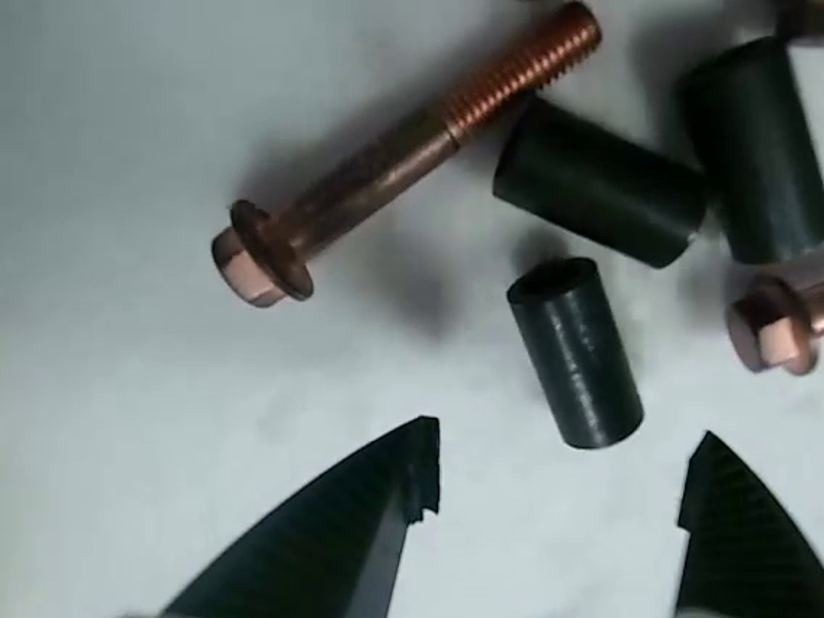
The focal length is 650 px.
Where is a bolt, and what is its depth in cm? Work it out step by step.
Position in the image: (393, 153)
Edges: (225, 278), (562, 73)
Span in the image = √((562 - 225)² + (278 - 73)²) = 394 px
Real span ≈ 6.7 cm
Depth = focal length × real span / span in the image = 650 × 6.7 / 394 = 11.1 cm
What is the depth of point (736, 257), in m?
0.122
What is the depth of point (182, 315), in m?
0.130
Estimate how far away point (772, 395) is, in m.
0.143
